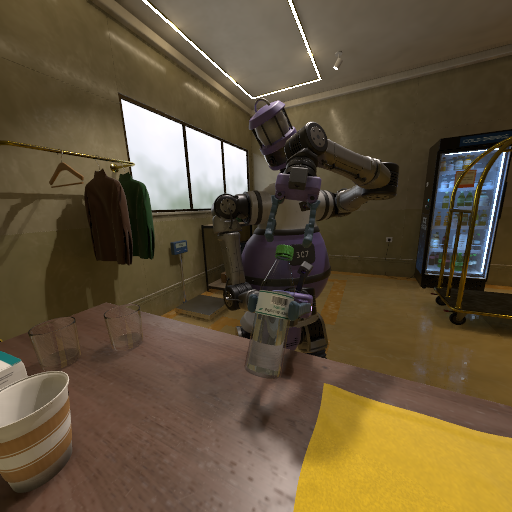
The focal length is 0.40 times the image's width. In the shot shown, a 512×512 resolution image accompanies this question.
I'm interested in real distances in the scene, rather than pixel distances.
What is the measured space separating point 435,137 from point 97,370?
437.3 cm

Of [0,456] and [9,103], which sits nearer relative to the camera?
[0,456]

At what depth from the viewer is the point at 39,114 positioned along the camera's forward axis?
1.57m

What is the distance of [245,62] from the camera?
109.52 inches

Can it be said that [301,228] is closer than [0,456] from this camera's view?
No

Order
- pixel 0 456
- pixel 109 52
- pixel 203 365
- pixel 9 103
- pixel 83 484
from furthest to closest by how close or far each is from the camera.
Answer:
pixel 109 52 > pixel 9 103 > pixel 203 365 > pixel 83 484 > pixel 0 456

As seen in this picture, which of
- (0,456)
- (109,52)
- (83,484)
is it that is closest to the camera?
(0,456)

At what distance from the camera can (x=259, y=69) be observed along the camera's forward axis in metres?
2.93

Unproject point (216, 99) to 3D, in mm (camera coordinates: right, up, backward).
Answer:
(-591, 2343, -3313)

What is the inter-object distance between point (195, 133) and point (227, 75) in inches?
35.41

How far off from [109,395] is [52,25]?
8.422ft

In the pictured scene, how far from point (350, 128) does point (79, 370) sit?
4295 mm

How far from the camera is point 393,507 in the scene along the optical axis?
0.24m

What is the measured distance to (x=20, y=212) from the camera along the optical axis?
4.974 ft

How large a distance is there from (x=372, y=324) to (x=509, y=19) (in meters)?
3.43

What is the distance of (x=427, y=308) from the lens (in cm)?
256.3

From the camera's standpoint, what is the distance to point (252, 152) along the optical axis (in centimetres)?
437.4

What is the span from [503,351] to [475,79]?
3.33 meters

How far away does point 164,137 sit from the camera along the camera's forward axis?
8.447ft

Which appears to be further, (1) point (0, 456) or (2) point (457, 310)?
(2) point (457, 310)

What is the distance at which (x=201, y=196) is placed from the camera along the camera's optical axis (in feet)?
10.53

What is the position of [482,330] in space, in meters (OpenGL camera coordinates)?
(2.142, -0.705, -2.093)

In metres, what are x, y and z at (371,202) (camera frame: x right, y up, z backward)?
(1.905, 0.882, -3.650)
